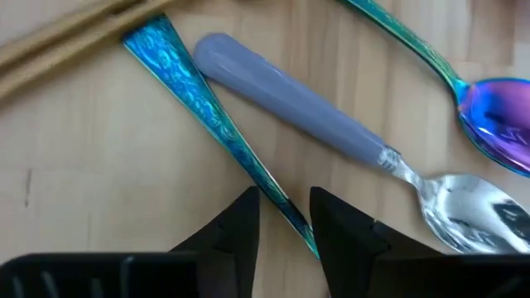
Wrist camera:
From one end to the other, the lilac handle is roughly 88 mm.
The distance between the lens and the lilac handle is 108 mm.
The estimated width of the lilac handle is 17 mm.
